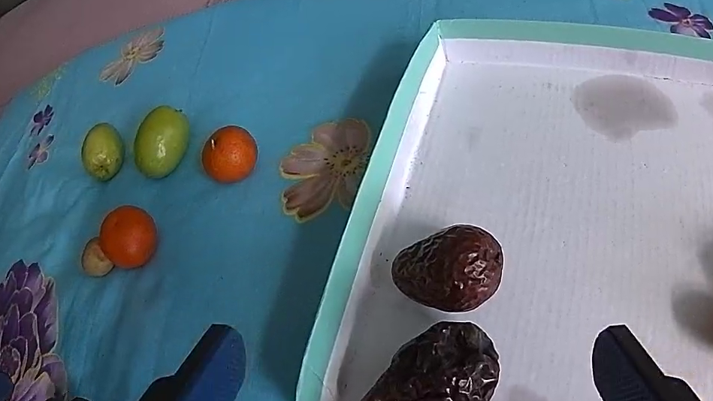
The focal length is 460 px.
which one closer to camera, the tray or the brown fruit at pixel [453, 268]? The brown fruit
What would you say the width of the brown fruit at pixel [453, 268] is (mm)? 42 mm
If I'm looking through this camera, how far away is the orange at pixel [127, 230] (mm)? 234 mm
